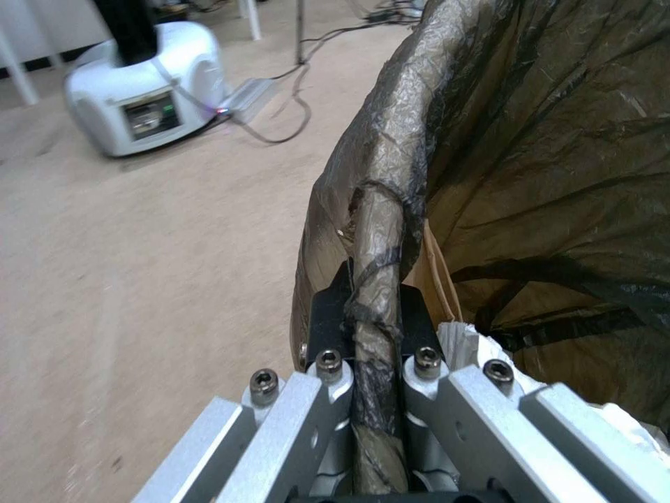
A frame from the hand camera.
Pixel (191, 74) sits 115.2 cm from the camera.
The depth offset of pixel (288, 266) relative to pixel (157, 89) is -31.6 cm.
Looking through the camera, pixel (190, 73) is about 114.8 cm away.
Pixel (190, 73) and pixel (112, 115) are 26.9 cm apart.
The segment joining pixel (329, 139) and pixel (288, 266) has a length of 45.3 cm.
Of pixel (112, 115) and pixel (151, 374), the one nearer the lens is pixel (151, 374).
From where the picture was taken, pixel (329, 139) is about 111.0 cm away.
